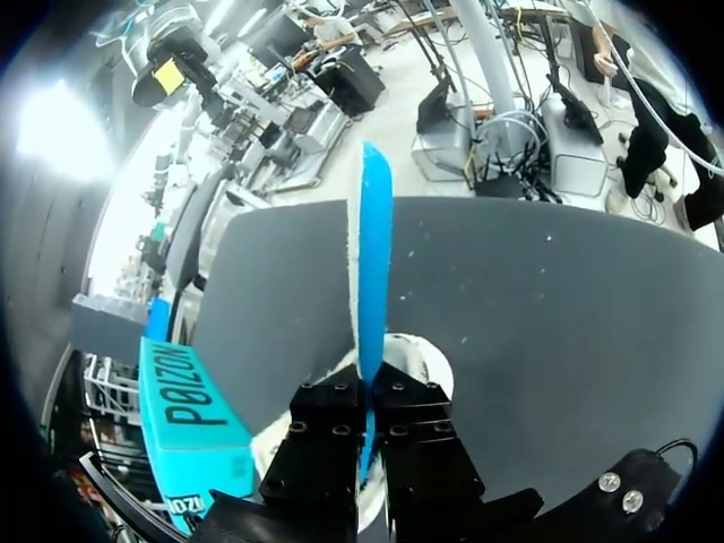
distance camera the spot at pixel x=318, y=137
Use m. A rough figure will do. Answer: 1.60 meters
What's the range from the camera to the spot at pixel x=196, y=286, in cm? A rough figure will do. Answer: 101 centimeters
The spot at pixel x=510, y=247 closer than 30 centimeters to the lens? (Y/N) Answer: Y
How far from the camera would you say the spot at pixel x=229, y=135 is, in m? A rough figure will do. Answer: 2.70 meters
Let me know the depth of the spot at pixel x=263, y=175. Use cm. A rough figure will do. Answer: 245 centimeters
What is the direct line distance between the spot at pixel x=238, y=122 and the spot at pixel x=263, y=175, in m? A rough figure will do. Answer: 1.47 meters
